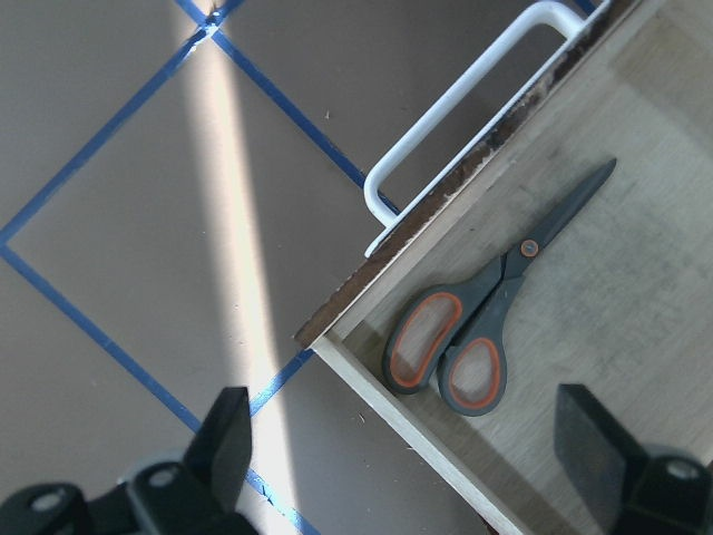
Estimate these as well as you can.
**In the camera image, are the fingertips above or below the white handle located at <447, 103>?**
Below.

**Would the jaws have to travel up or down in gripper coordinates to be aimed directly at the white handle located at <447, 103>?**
Up.

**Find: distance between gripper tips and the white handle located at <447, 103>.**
About 7.4 in.

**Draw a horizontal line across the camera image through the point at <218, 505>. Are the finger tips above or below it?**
Above.

